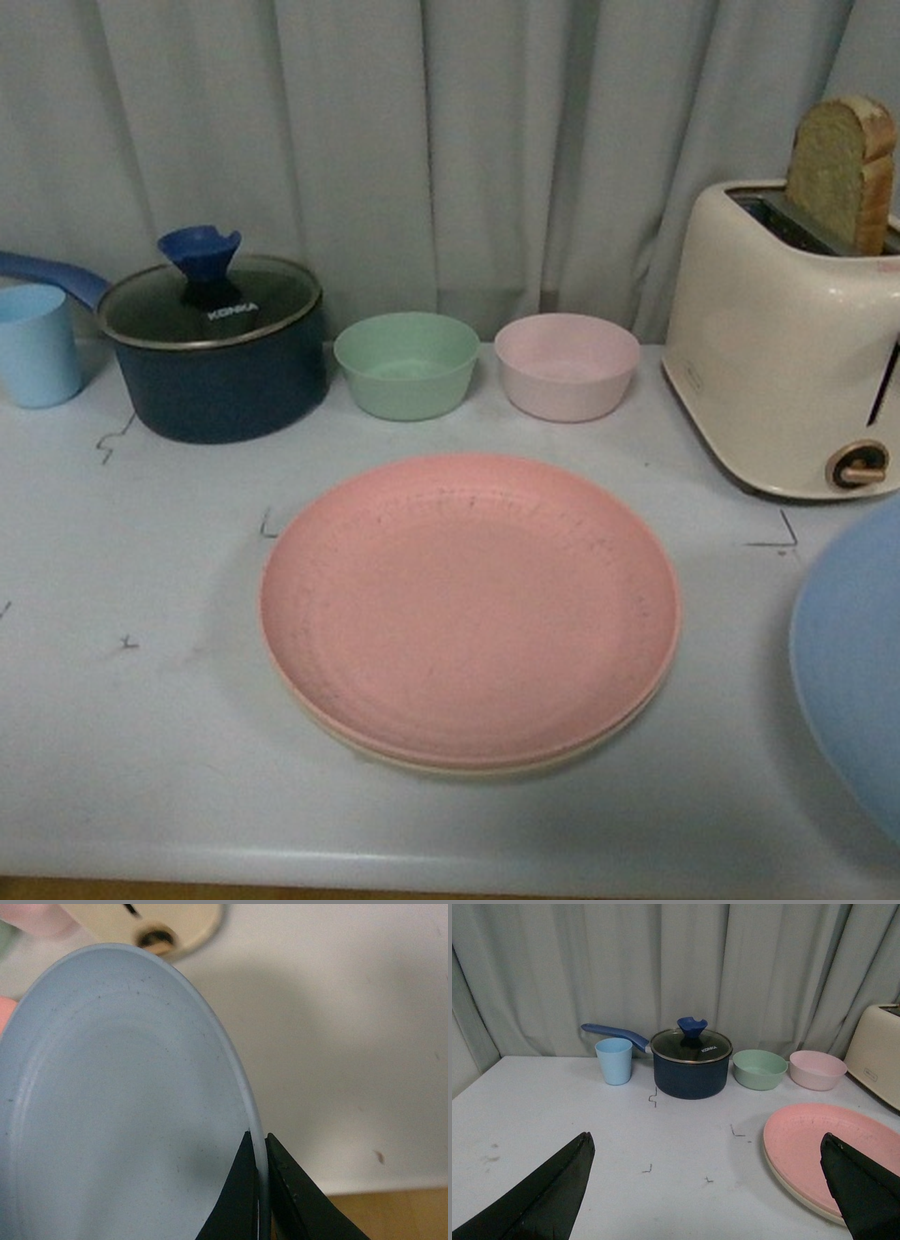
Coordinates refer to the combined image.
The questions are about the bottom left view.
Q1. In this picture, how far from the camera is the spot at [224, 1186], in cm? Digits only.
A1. 7.3

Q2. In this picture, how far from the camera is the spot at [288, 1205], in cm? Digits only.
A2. 6.9

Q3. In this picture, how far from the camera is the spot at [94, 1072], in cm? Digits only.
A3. 16.6

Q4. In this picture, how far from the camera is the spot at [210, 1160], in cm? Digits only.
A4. 11.9

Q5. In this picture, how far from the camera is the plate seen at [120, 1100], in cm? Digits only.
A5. 15.2

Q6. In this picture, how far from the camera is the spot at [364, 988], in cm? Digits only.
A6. 22.4

